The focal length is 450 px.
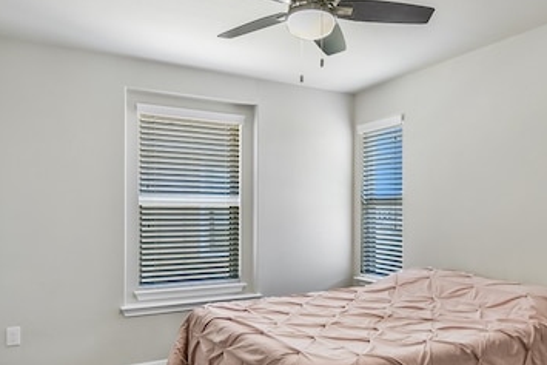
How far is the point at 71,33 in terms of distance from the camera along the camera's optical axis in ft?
10.6

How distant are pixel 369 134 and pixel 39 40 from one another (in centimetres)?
290

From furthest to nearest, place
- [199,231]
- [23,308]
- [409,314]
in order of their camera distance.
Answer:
[199,231]
[23,308]
[409,314]

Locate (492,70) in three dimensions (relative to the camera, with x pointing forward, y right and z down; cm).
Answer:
(323, 159, -81)

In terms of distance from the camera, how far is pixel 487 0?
2.59 m

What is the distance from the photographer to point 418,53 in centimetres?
347

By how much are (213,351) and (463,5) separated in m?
2.41

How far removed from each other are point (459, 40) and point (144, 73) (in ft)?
7.93

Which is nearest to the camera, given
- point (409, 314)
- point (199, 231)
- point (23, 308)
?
point (409, 314)

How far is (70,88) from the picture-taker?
3507mm

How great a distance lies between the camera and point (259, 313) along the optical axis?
260 centimetres

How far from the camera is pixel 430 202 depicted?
145 inches

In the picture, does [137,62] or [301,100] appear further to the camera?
[301,100]

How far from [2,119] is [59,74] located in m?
0.50

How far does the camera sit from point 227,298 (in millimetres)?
3978

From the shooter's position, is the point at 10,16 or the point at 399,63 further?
the point at 399,63

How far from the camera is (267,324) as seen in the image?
2.36 meters

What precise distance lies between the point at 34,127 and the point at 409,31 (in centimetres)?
270

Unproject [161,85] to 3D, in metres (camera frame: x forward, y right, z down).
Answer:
(3.82, -0.90, -0.78)

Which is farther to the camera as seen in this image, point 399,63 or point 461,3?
point 399,63

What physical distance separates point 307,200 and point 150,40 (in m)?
1.98

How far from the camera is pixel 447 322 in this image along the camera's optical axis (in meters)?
2.35

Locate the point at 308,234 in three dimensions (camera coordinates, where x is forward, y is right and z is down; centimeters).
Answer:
(437, 36, 52)
